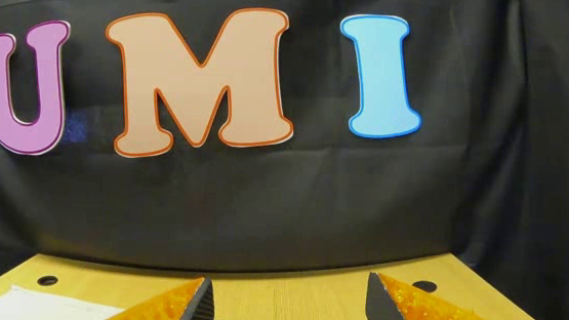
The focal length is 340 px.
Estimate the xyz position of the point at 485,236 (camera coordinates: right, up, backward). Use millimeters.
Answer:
(541, -243, -748)

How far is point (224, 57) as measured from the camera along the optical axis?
530 mm

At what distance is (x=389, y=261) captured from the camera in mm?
683

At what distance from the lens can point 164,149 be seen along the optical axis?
0.546 meters

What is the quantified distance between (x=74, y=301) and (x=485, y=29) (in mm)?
1094

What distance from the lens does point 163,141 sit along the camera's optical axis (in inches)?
21.31

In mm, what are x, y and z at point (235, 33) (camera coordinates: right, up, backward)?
(-86, 249, -527)

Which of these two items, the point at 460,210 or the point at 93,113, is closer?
the point at 93,113

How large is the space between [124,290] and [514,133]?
3.203ft

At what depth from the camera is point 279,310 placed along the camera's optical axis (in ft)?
1.657

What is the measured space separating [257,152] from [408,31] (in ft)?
1.390

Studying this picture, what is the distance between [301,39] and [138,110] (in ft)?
1.064

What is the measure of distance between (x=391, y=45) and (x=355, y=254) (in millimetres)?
498

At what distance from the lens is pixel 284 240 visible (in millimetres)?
634

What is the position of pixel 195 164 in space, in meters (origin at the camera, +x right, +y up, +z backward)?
(-0.159, -0.011, -0.569)

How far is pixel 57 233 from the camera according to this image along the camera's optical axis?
0.553 m

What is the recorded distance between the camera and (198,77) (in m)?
0.527

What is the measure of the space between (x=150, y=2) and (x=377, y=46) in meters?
0.444

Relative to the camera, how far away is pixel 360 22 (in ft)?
1.886
